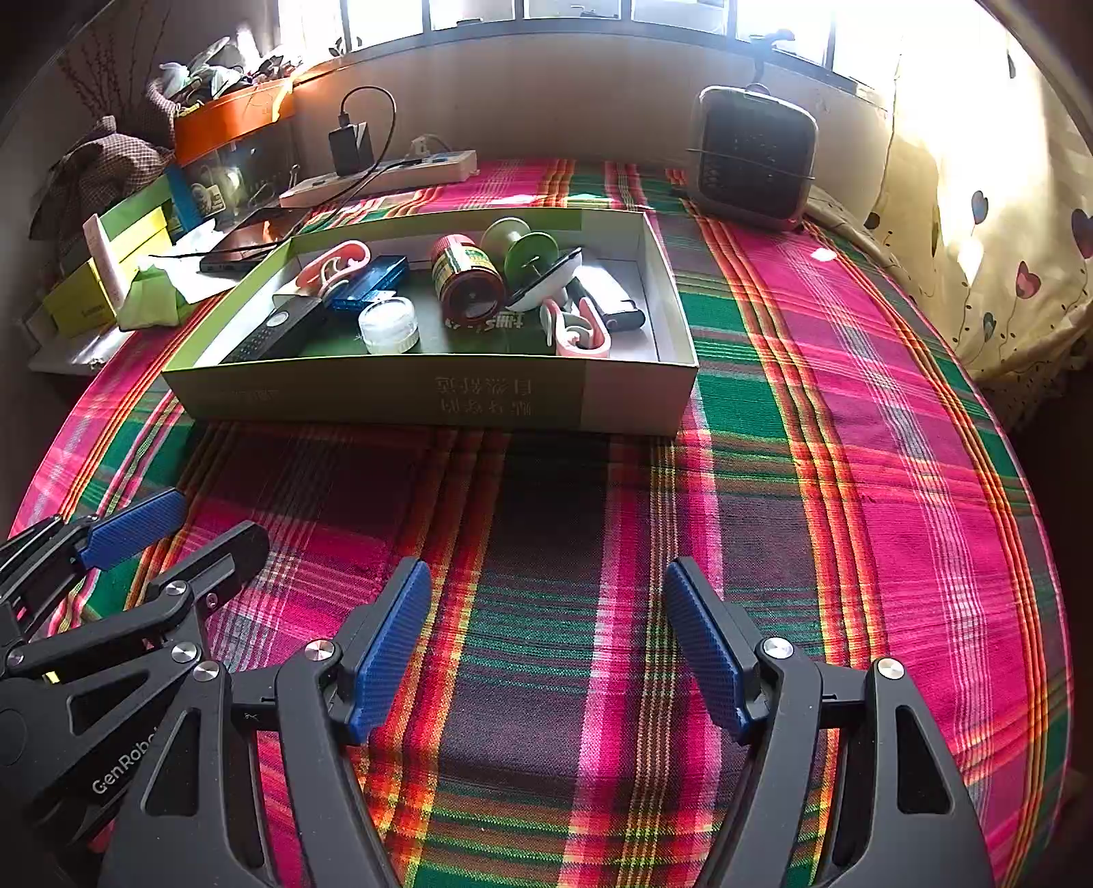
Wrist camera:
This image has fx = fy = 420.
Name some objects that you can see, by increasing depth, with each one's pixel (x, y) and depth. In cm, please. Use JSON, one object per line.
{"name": "shallow cardboard box", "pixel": [650, 394], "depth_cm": 13.8}
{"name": "black remote control", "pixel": [283, 333], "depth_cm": 16.8}
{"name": "small white round container", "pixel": [389, 325], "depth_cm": 17.5}
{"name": "green plastic suction cup", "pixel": [533, 253], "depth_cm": 20.1}
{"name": "pink scissors", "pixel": [344, 261], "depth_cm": 20.9}
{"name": "black portable heater", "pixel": [752, 151], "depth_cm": 25.9}
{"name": "black power adapter", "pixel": [350, 145], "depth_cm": 36.1}
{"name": "white power strip", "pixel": [449, 167], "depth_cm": 37.4}

